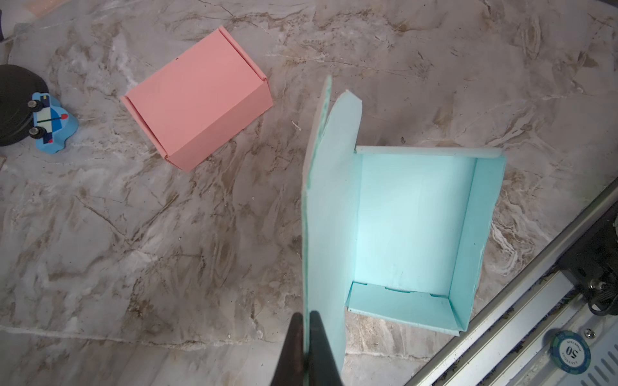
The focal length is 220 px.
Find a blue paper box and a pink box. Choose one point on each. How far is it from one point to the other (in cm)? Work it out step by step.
Blue paper box: pixel (417, 217), depth ≈ 19.8 cm
Pink box: pixel (200, 100), depth ≈ 26.4 cm
Gap across the image ≈ 26.4 cm
Depth gap = 26.4 - 19.8 = 6.6 cm
Straight-line distance = √(gap across the image² + depth gap²) = √(26.4² + 6.6²) = 27.2 cm
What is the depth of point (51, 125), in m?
0.29
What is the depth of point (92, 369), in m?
0.25
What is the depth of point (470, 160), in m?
0.17
